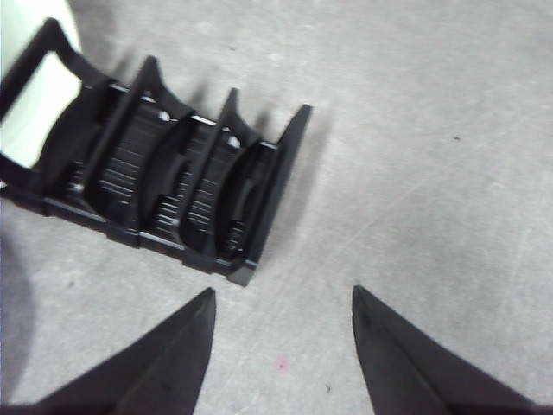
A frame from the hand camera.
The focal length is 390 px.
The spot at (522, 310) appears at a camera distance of 32.4 centimeters.
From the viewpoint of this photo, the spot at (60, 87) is 29.7 centimeters away.
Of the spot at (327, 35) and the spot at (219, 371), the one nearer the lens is the spot at (219, 371).
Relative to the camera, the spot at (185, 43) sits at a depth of 35.2 centimeters.
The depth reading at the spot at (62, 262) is 27.7 centimeters.
